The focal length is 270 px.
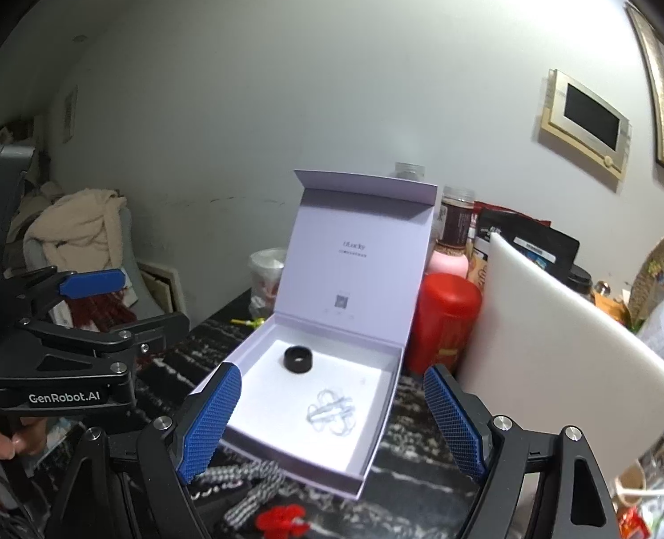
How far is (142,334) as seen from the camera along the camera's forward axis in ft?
0.36

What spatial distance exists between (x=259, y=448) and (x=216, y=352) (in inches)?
9.06

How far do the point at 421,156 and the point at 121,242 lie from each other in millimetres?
948

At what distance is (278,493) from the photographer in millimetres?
220

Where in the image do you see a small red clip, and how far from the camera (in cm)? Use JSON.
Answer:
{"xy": [281, 522], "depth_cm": 17.0}

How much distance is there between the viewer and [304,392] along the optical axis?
14.36 inches

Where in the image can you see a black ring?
[299,359]

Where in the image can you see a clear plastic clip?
(332,413)

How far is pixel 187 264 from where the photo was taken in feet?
2.88

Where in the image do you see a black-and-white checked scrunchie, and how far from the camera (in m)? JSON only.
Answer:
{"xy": [263, 493], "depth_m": 0.194}

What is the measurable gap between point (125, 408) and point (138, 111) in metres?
1.16

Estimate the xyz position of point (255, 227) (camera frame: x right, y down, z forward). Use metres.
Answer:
(-0.206, -0.115, 0.711)

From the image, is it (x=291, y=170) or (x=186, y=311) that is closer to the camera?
(x=291, y=170)

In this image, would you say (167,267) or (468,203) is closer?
(468,203)

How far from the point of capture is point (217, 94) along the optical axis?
1.996 ft

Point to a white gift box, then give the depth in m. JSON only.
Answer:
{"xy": [294, 469], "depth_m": 0.234}

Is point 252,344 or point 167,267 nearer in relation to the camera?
point 252,344

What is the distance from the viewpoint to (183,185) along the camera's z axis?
0.76 m

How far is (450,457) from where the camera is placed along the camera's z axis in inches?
10.39

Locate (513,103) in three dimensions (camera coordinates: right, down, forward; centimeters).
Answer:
(35.9, -34.2, 38.4)

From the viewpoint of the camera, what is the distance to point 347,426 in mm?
312

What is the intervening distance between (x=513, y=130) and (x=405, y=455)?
1.947 ft
